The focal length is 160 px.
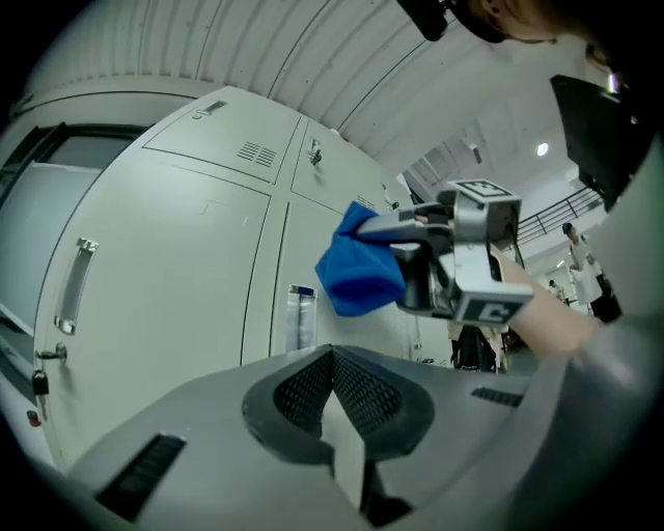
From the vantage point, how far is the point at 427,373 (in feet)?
0.209

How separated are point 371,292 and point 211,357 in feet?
0.572

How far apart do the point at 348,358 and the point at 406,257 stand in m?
0.134

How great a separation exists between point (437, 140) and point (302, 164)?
160.1 centimetres

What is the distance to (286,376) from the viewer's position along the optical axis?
0.216 feet

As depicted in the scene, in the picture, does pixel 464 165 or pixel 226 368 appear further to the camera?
pixel 464 165

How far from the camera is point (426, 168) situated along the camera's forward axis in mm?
3976

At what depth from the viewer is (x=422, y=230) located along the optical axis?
137 millimetres

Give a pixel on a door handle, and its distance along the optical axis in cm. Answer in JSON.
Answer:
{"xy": [299, 317], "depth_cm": 19.4}

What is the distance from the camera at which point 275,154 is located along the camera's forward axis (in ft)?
0.910

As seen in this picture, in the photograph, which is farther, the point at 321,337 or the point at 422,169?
the point at 422,169

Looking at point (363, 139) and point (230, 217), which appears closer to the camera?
point (230, 217)

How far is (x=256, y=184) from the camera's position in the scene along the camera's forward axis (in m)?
0.227

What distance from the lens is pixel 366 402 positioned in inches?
2.72

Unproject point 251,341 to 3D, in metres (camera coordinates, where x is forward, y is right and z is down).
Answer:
(0.152, -0.088, 0.082)

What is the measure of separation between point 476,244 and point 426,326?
354mm

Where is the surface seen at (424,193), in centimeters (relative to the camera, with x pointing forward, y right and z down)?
(456.0, 313.4, -249.1)

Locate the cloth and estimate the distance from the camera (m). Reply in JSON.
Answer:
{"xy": [357, 266], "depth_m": 0.138}

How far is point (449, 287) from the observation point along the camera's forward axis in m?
0.109
